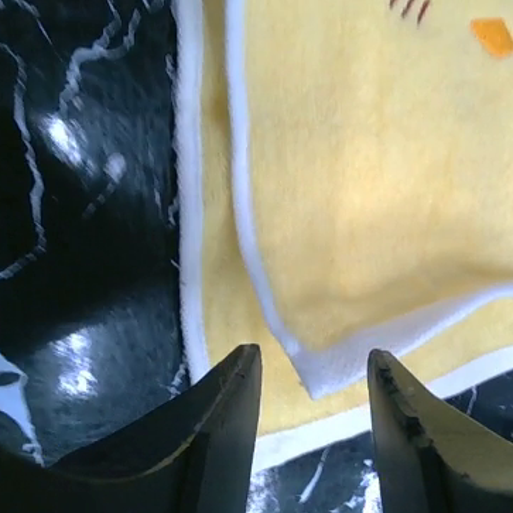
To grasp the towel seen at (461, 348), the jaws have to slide right.
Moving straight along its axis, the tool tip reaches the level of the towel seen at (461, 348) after 0.06 metres.
